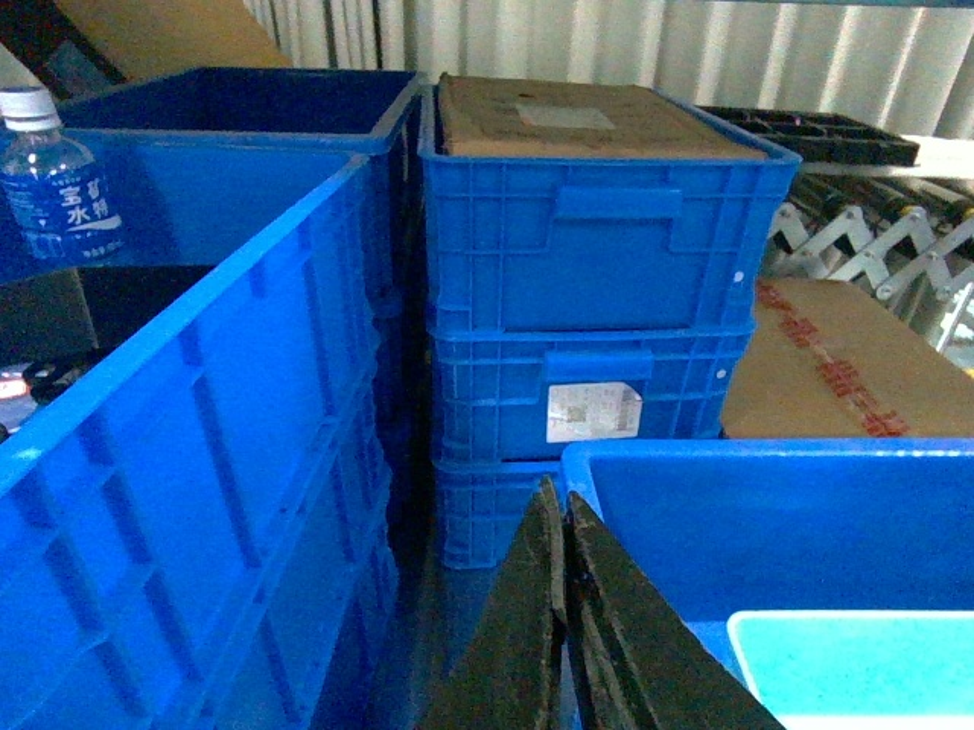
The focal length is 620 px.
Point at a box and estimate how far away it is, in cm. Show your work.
Location: (664, 236)
Edge pixels: (427, 210), (765, 234)
Span in the image = √((765 - 427)² + (234 - 210)²) = 339 px
True span ≈ 29.8 cm
Depth = focal length × true span / span in the image = 620 × 29.8 / 339 = 54.5 cm
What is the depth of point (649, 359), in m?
0.574
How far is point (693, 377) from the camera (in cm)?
60.8
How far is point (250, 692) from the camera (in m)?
0.326
